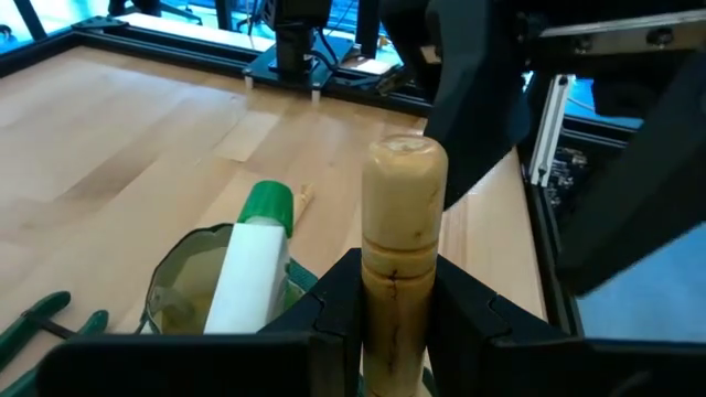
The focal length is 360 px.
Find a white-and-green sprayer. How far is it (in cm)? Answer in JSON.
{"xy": [253, 265], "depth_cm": 9.2}
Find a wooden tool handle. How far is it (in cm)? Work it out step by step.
Position in the image: (399, 248)
Endpoints: (361, 265), (436, 266)
Size in pixels = sqrt((436 - 361)^2 + (266 - 265)^2) = 75 px
Physical size ≈ 1.6 cm
Depth = focal length * physical size / size in pixels = 360 * 1.6 / 75 = 7.7 cm
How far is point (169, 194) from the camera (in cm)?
36.5
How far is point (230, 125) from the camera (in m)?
0.468
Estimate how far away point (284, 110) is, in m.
0.508
